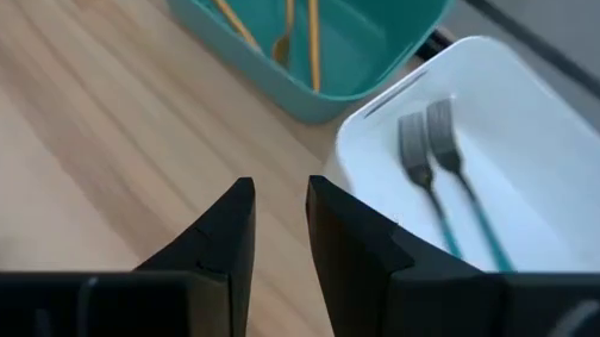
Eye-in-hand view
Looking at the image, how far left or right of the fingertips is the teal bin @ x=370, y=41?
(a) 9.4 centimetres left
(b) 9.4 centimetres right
b
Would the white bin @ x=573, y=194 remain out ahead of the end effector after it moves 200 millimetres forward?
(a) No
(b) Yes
a
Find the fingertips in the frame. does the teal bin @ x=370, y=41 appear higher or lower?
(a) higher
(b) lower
a
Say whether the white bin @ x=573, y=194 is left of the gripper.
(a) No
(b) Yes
a
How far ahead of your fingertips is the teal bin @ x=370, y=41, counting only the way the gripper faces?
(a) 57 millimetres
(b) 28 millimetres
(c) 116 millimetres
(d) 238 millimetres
d
